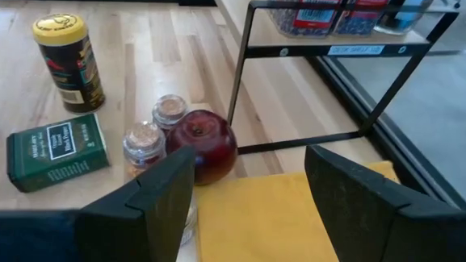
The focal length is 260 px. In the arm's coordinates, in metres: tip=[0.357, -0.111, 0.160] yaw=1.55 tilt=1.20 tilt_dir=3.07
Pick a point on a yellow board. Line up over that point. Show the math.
Yellow board: pixel (262, 226)
Going straight down, the gripper lands: below the image
Gap right in the image ≈ 0.045 m
Gap up in the image ≈ 0.046 m
Image right, in the arm's axes = (cos(yaw), sin(yaw)) = (cos(1.55), sin(1.55)) = (0.021, 1.000)
Image up, in the arm's axes = (-sin(yaw), cos(yaw)) = (-1.000, 0.021)
Move = gap right × image right + gap up × image up = 0.045 × (0.021, 1.000) + 0.046 × (-1.000, 0.021) = (-0.045, 0.046) m
Goal = tip + move = (0.357, -0.111) + (-0.045, 0.046) = (0.312, -0.065) m
Length of the move = √((-0.045)² + 0.046²) = 0.064 m
Lined up already (within 0.02 m)? 0.064 ≥ 0.02, so no
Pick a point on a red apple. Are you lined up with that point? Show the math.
Red apple: pixel (203, 130)
Going straight down, the gripper lands: below the image
Gap right in the image ≈ -0.020 m
Gap up in the image ≈ 0.100 m
Image right, in the arm's axes = (cos(yaw), sin(yaw)) = (cos(1.55), sin(1.55)) = (0.021, 1.000)
Image up, in the arm's axes = (-sin(yaw), cos(yaw)) = (-1.000, 0.021)
Move = gap right × image right + gap up × image up = -0.020 × (0.021, 1.000) + 0.100 × (-1.000, 0.021) = (-0.100, -0.018) m
Goal = tip + move = (0.357, -0.111) + (-0.100, -0.018) = (0.257, -0.129) m
Length of the move = √((-0.100)² + (-0.018)²) = 0.102 m
Lined up (within 0.02 m)? 0.102 ≥ 0.02, so no
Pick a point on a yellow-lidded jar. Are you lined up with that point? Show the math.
Yellow-lidded jar: pixel (60, 35)
Going straight down, the gripper lands: below the image
Gap right in the image ≈ -0.167 m
Gap up in the image ≈ 0.171 m
Image right, in the arm's axes = (cos(yaw), sin(yaw)) = (cos(1.55), sin(1.55)) = (0.021, 1.000)
Image up, in the arm's axes = (-sin(yaw), cos(yaw)) = (-1.000, 0.021)
Move = gap right × image right + gap up × image up = -0.167 × (0.021, 1.000) + 0.171 × (-1.000, 0.021) = (-0.175, -0.163) m
Goal = tip + move = (0.357, -0.111) + (-0.175, -0.163) = (0.182, -0.274) m
Length of the move = √((-0.175)² + (-0.163)²) = 0.239 m
Lined up (within 0.02 m)? 0.239 ≥ 0.02, so no
